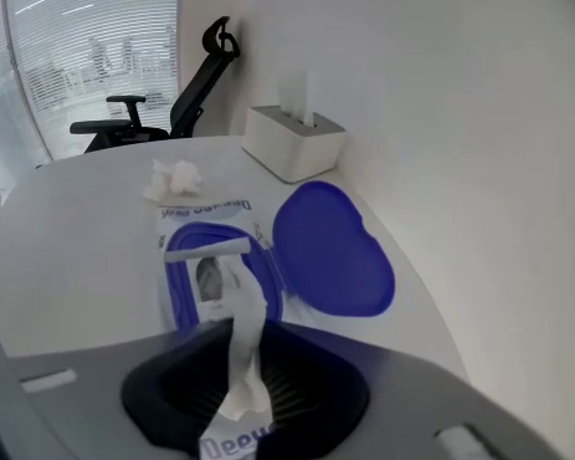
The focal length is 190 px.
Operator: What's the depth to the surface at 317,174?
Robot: Its depth is about 29.6 centimeters.
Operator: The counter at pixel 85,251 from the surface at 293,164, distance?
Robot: Best guess: 26.2 centimeters.
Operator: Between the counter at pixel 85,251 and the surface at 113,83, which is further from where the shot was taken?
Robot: That's the surface at 113,83.
